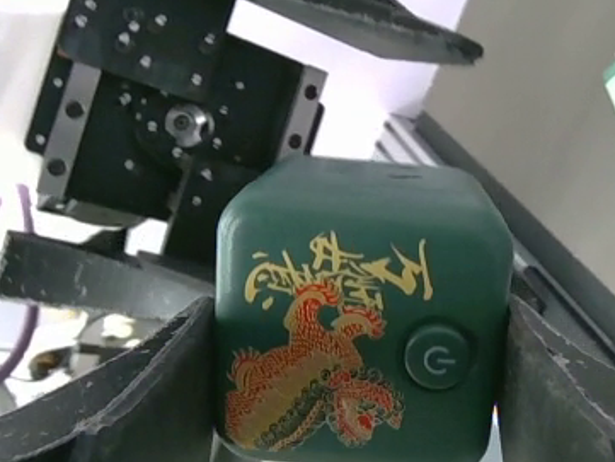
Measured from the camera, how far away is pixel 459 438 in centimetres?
12.3

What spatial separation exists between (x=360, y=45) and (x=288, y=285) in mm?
123

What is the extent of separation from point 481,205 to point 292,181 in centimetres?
3.7

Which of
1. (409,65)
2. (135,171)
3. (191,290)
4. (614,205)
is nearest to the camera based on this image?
(191,290)

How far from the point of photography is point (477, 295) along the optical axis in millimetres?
119

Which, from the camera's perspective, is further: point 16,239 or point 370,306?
point 16,239

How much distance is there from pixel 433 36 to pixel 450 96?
59.2cm

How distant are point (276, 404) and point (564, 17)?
567 millimetres

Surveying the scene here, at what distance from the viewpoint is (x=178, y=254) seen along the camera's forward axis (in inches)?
9.58

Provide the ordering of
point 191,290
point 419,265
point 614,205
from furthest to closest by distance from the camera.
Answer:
point 614,205 → point 191,290 → point 419,265

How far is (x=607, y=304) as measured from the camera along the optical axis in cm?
49.9

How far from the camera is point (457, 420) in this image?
0.403 ft

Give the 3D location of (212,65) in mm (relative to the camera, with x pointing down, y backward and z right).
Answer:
(-57, -234, -32)

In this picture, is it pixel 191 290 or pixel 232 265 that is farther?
pixel 191 290

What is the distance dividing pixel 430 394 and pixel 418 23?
11.1cm

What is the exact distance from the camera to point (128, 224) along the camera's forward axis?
255mm

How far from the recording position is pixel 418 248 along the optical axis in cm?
11.8

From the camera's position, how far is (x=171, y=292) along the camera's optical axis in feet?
0.70

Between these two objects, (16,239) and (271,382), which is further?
(16,239)

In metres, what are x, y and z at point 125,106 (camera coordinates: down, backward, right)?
(-0.043, -0.237, -0.062)

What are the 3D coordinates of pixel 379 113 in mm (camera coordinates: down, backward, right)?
(-157, -886, 96)

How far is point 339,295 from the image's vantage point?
0.399 feet
